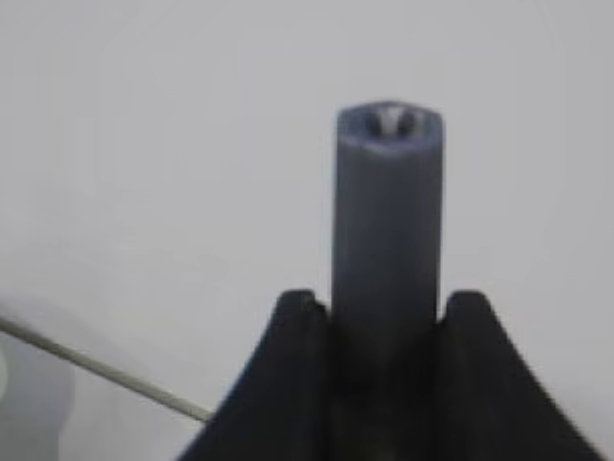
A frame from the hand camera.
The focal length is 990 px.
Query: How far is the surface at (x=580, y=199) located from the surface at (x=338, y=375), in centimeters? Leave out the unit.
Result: 34.6
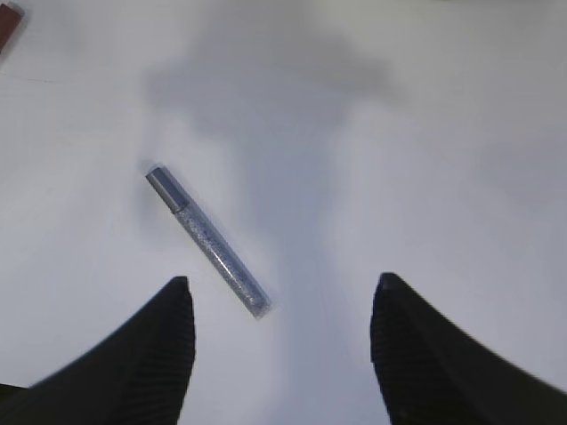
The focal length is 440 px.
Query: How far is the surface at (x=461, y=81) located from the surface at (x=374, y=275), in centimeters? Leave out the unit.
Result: 16.0
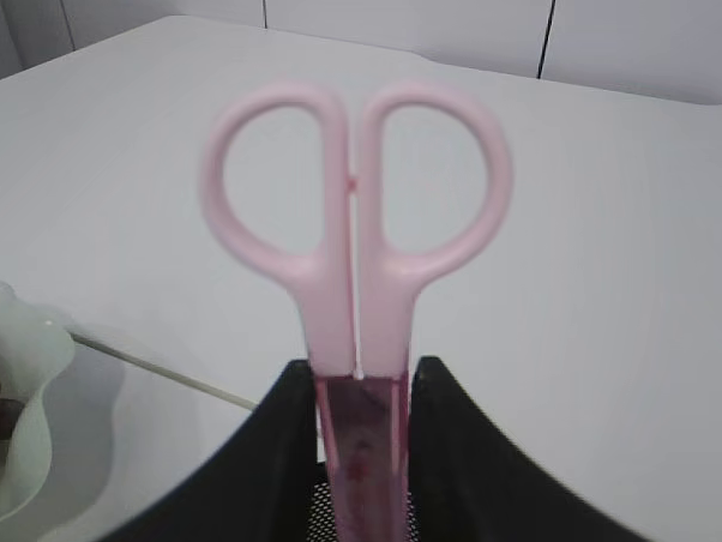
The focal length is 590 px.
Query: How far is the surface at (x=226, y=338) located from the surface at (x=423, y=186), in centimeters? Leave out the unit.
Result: 23.3
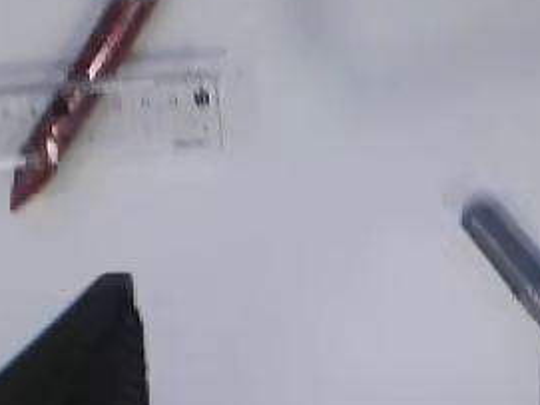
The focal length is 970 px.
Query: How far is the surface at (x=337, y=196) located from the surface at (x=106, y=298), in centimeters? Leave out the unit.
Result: 23.3
